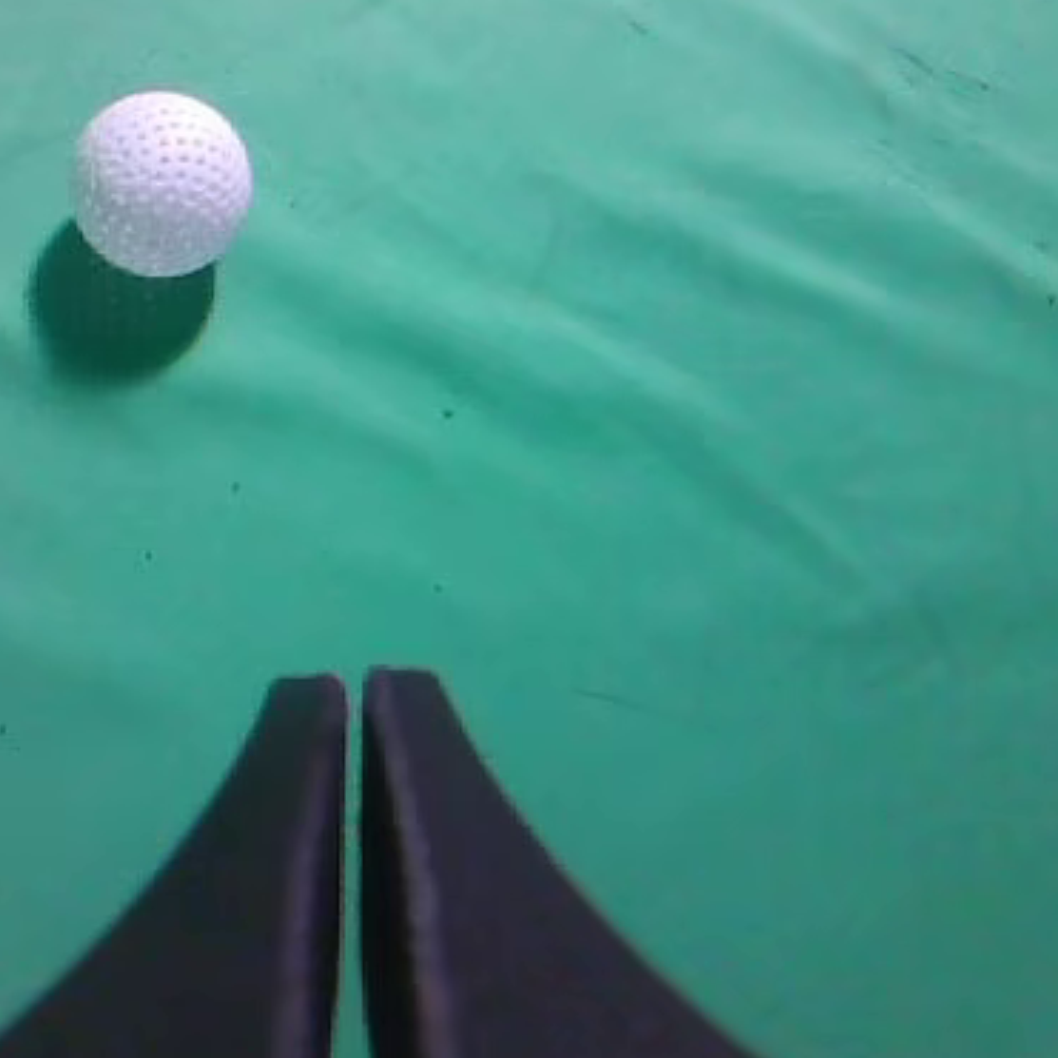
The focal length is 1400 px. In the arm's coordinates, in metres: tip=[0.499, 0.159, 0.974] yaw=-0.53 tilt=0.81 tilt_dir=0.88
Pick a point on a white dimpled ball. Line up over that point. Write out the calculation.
White dimpled ball: at (158, 161)
Spot straight below the gripper: (197, 930)
Error right in the image ≈ -0.020 m
Error up in the image ≈ 0.146 m
Image right, in the arm's axes = (cos(yaw), sin(yaw)) = (cos(-0.53), sin(-0.53)) = (0.863, -0.506)
Image up, in the arm's axes = (-sin(yaw), cos(yaw)) = (0.506, 0.863)
Move = error right × image right + error up × image up = -0.020 × (0.863, -0.506) + 0.146 × (0.506, 0.863) = (0.057, 0.136) m
Target = tip + move = (0.499, 0.159) + (0.057, 0.136) = (0.556, 0.295) m
Length of the move = √(0.057² + 0.136²) = 0.147 m
Lined up before the move (within 0.02 m)? 0.147 ≥ 0.02, so no
